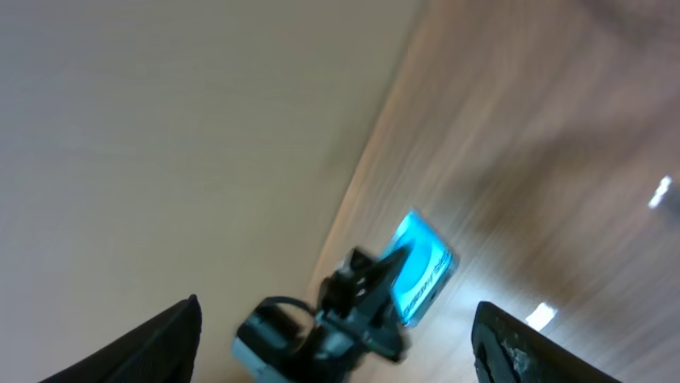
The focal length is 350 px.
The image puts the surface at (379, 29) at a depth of 508 millimetres.
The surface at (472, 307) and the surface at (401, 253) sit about 230 millimetres from each other.
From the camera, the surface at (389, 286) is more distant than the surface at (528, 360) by 260 millimetres.
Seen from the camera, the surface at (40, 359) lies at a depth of 531 millimetres.
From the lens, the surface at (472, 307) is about 490 millimetres away.
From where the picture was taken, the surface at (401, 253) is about 334 millimetres away.
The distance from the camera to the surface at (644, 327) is 343 millimetres.
